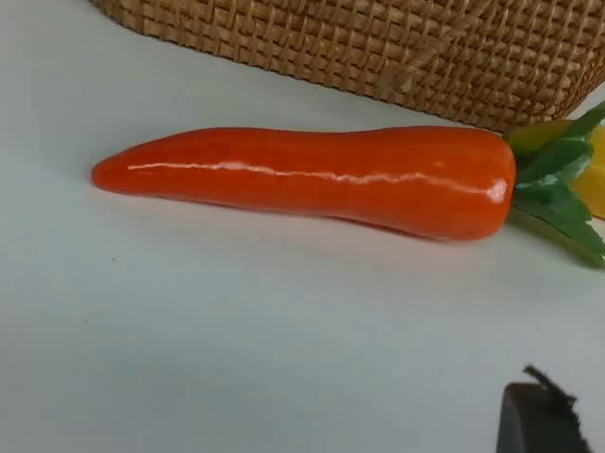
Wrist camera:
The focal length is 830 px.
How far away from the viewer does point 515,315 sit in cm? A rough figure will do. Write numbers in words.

Thirty centimetres

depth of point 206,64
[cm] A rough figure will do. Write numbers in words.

Thirty-two centimetres

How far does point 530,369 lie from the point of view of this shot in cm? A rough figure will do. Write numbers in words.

Twenty-eight centimetres

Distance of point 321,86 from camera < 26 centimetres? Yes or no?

No

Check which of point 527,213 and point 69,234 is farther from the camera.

Point 527,213

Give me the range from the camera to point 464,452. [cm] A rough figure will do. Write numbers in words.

Twenty-four centimetres

